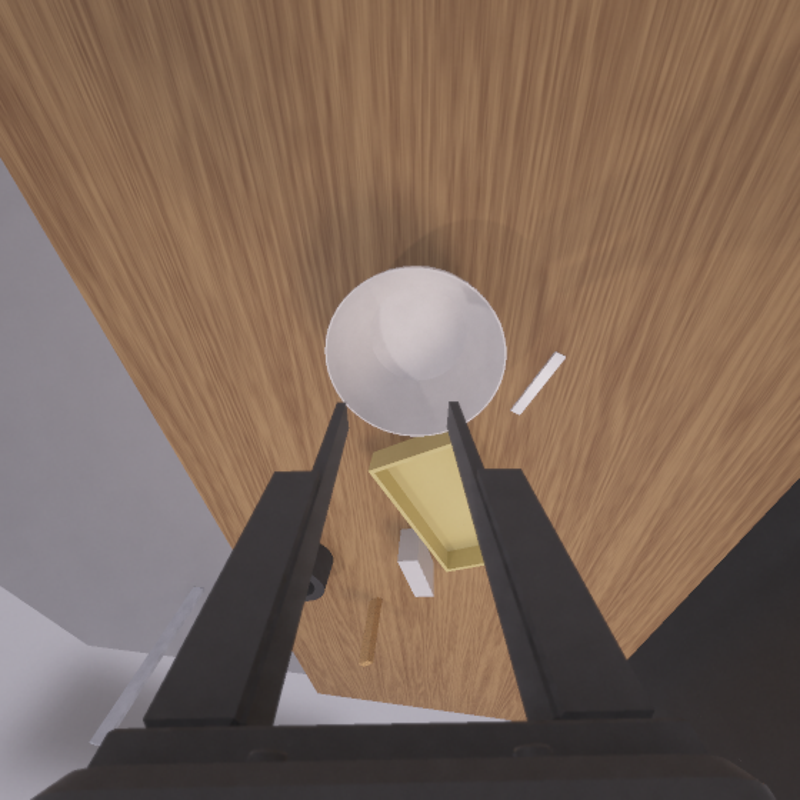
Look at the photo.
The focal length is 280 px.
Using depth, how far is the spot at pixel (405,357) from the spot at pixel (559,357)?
Roughly 14 centimeters.
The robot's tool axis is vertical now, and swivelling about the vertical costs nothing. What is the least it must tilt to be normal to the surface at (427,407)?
Roughly 71 deg.
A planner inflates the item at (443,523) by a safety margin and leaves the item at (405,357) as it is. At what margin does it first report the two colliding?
Roughly 5 centimeters.
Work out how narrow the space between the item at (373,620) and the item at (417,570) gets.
Roughly 14 centimeters.
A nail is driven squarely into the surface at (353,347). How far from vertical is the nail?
Roughly 64 deg.
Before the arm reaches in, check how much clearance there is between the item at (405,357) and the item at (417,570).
Roughly 23 centimeters.
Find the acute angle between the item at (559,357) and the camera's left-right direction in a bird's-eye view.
Roughly 68 deg.
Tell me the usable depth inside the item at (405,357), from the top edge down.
Roughly 6 centimeters.
